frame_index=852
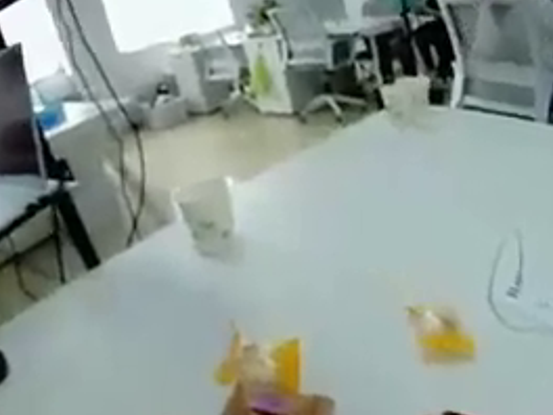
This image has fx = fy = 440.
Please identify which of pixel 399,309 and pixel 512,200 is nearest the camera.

Pixel 399,309

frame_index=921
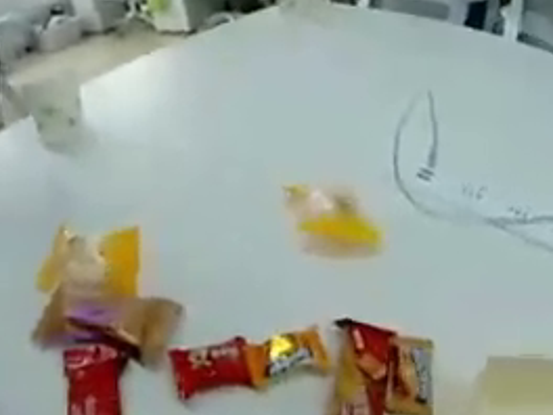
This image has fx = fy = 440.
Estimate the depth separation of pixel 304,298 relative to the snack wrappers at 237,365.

About 1.8 inches

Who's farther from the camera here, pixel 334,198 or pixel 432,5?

Pixel 432,5

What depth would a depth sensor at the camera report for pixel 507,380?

About 7.3 inches

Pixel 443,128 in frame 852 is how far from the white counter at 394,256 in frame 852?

About 19.2 inches

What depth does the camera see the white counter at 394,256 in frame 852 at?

About 20.1 inches

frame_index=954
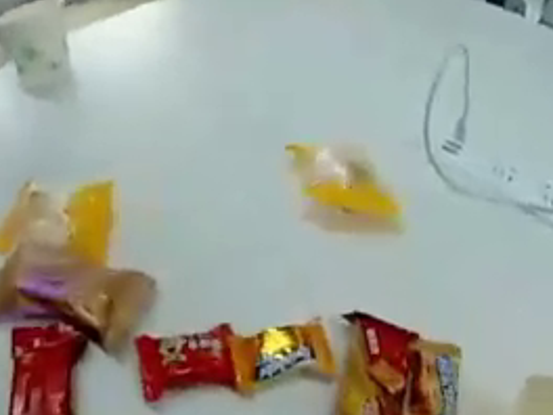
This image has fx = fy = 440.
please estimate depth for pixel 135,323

About 7.5 inches

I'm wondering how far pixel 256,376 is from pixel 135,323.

About 2.5 inches

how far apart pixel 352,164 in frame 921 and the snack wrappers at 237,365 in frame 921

About 8.6 inches

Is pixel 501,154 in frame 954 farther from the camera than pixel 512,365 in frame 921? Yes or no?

Yes

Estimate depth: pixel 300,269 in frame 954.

About 8.7 inches

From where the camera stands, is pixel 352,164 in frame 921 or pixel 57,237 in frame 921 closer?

Pixel 57,237 in frame 921

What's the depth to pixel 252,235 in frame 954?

About 9.3 inches

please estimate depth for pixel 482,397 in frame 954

About 6.6 inches

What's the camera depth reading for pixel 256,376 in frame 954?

About 6.7 inches

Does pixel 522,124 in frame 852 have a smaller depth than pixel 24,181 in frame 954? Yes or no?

No

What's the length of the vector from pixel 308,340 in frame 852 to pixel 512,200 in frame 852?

About 15.2 inches

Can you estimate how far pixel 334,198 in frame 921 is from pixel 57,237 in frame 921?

About 7.8 inches

